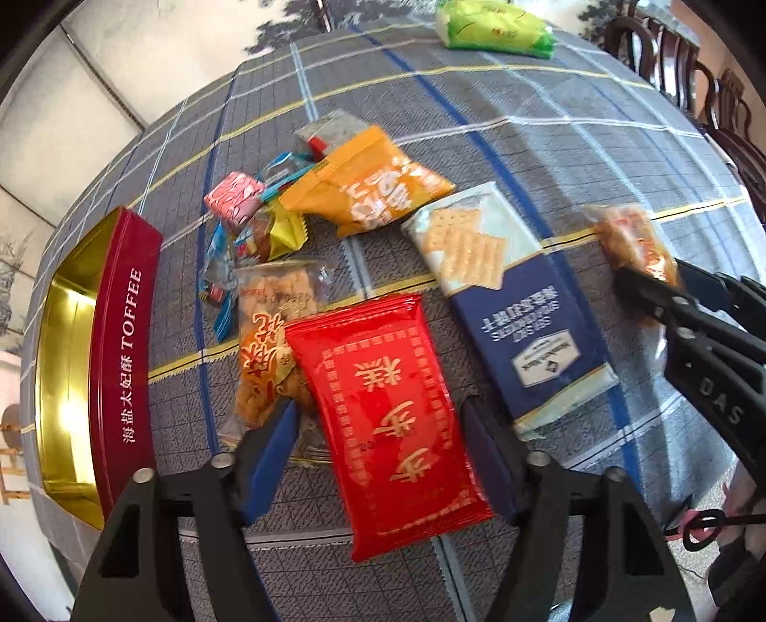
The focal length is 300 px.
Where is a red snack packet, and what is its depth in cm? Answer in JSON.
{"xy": [383, 411], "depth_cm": 10.5}
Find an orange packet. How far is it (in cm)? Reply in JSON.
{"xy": [368, 186], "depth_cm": 12.1}
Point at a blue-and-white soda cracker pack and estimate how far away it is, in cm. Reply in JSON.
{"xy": [507, 296], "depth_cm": 11.7}
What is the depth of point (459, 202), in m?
0.14
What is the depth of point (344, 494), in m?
0.10
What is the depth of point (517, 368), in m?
0.11
